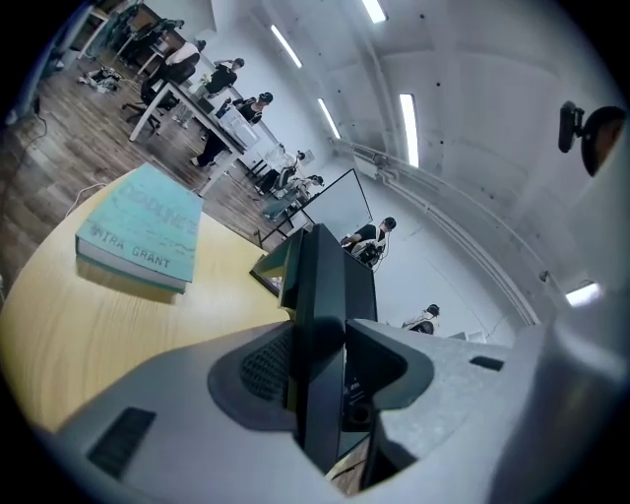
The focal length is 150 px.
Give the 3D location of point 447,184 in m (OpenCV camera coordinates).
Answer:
(2.196, -1.095, 1.899)

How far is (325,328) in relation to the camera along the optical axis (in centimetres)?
10.0

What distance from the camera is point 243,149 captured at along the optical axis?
56.40 inches

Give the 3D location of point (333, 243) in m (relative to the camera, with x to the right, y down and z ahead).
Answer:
(0.014, -0.005, 0.127)

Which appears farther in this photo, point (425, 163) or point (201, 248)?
point (425, 163)

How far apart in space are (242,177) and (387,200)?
3.814 metres

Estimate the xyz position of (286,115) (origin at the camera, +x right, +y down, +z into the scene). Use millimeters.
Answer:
(-901, -4095, 3582)

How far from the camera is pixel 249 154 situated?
3849 millimetres

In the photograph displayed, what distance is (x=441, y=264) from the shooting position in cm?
242.9

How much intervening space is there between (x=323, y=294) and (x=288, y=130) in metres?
5.445

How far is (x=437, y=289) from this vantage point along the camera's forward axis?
7.509ft

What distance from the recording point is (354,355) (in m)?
0.097

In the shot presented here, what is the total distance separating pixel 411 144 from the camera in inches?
72.09

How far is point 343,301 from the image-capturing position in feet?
0.375

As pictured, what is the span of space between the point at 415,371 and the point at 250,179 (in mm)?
4926

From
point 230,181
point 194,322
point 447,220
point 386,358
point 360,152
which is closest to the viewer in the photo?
point 386,358

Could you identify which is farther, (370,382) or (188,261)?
(188,261)

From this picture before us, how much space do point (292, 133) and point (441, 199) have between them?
460.0cm

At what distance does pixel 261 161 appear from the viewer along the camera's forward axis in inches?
155.14

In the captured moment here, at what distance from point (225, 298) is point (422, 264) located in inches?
129.70

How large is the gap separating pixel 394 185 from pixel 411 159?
3.594 feet

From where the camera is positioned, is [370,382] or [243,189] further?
[243,189]

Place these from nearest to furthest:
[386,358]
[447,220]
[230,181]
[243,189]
[386,358] < [447,220] < [230,181] < [243,189]
